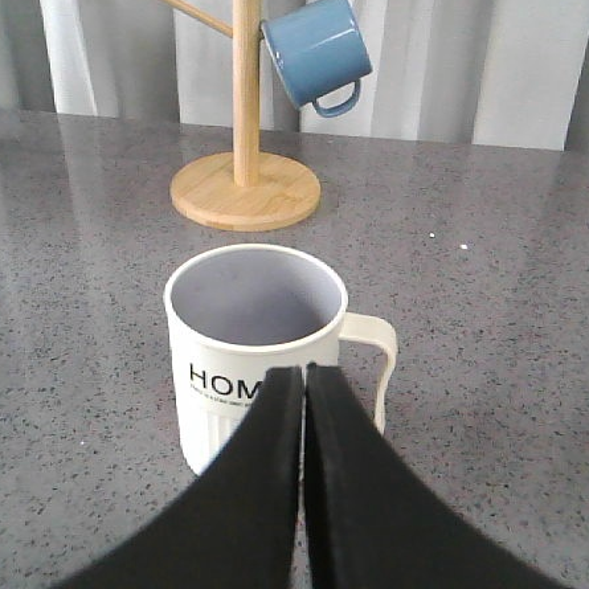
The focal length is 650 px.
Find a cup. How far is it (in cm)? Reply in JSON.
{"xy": [250, 310], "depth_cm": 34.9}
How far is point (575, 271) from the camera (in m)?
0.503
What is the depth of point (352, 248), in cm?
51.8
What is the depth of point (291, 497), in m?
0.077
